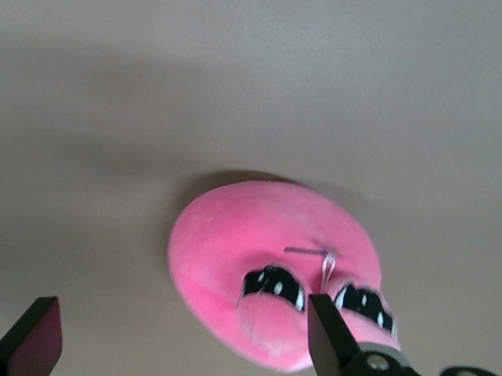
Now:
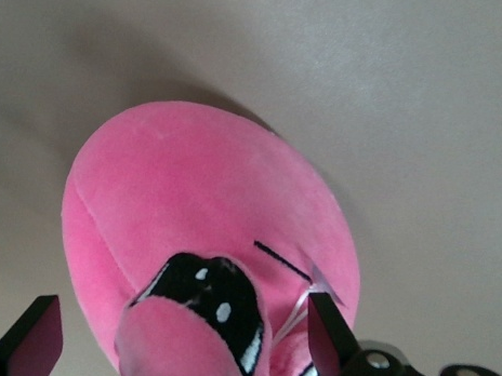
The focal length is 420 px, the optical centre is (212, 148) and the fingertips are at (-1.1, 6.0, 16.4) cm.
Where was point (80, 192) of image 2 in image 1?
[183, 271]
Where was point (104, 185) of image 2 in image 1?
[194, 260]
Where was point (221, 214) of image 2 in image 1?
[259, 244]
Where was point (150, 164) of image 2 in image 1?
[212, 237]
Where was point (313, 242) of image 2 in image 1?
[318, 232]
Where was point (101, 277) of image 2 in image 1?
[218, 307]
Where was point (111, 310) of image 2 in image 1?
[232, 320]
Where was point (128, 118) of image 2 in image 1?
[186, 216]
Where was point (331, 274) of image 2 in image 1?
[338, 245]
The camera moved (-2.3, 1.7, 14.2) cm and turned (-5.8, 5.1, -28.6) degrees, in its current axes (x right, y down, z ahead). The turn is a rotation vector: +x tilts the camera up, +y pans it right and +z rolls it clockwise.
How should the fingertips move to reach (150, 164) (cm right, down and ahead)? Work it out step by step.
Match in image 1: (212, 237)
Lens distortion: small, but the point shifts too little to triangulate reliably
Depth by eye ≈ 18.4 cm
Right of the camera = (x - centre x) × depth / focal length = (150 - 212) × 18.4 / 420 = -2.7 cm
Down from the camera = (y - centre y) × depth / focal length = (164 - 148) × 18.4 / 420 = 0.7 cm
From the fingertips = (right, down, depth) - fingertips = (-2.7, 0.7, 18.4) - (-1.1, 6.0, 16.4) = (-1.6, -5.3, 2.0) cm
Between the fingers? no
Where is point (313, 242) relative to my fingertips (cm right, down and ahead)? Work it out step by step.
Match in image 1: (318, 232)
Lens distortion: small
Without the rotation = (318, 232) rotated by (5.8, -5.1, 28.6) degrees = (238, 219)
Shift in x = 238 - 313 = -75 px
Pixels from centre = 238 - 212 = 26 px
Depth = (focal length × move right - pixels from centre × move ahead) / shift = (420 × (-2.3) - 26 × 14.2) / (-75) = (-966 - 369.2) / (-75) = -1335.2 / (-75) = 17.8 cm
Right of the camera = (x - centre x) × depth / focal length = (313 - 212) × 17.8 / 420 = 4.3 cm
Down from the camera = (y - centre y) × depth / focal length = (242 - 148) × 17.8 / 420 = 4.0 cm
From the fingertips = (right, down, depth) - fingertips = (4.3, 4.0, 17.8) - (-1.1, 6.0, 16.4) = (5.4, -2.0, 1.4) cm
Between the fingers? no
